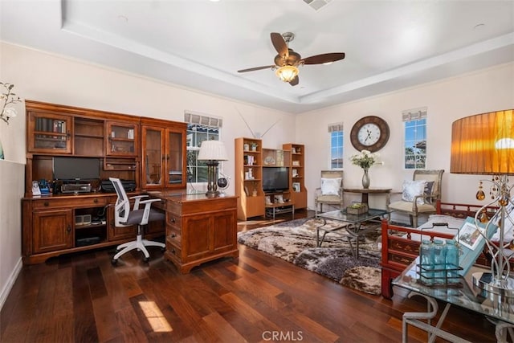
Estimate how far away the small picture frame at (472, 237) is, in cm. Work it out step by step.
Edge pixels: (476, 224), (464, 246)
Real size ≈ 15.4 cm
Size in the image = sqrt((476 - 464)^2 + (246 - 224)^2) = 25 px
Focal length ≈ 230 px
Distance from the camera = focal length * real size / size in the image = 230 * 15.4 / 25 = 141.7 cm
